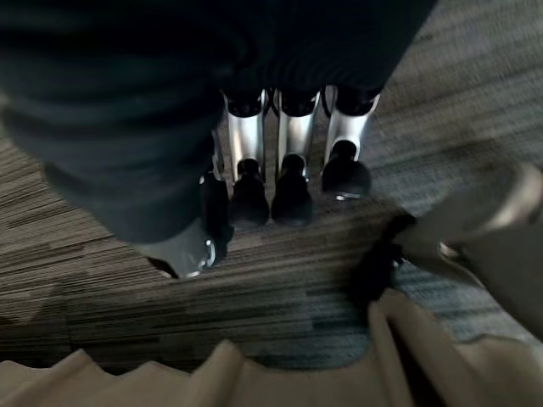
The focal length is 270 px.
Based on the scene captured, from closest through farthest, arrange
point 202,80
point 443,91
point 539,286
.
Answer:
point 202,80
point 539,286
point 443,91

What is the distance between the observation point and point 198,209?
92 mm

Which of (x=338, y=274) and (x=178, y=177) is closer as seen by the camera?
(x=178, y=177)

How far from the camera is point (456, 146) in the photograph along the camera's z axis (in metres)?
0.501

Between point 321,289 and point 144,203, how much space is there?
0.547m

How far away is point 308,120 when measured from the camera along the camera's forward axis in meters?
0.137

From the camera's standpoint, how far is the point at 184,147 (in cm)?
6.8

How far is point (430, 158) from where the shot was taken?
51.2cm

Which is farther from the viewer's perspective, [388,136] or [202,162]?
[388,136]

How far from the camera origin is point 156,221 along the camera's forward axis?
8.5 centimetres

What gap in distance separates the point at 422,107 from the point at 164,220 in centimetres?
58.5

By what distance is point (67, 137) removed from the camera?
5.6cm

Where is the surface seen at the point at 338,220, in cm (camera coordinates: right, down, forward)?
(16.7, 0.7, 55.8)

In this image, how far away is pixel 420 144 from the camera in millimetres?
516

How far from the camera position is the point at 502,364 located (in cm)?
13.1

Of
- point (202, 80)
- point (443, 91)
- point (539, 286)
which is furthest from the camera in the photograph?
point (443, 91)

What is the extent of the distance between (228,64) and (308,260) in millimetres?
543

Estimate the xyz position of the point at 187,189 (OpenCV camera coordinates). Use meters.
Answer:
(-0.021, -0.008, 0.080)

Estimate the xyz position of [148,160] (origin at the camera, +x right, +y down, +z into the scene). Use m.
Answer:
(-0.026, -0.013, 0.064)

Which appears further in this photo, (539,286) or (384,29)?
(539,286)

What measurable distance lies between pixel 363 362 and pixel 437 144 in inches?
19.04

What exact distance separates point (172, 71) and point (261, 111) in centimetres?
9.3
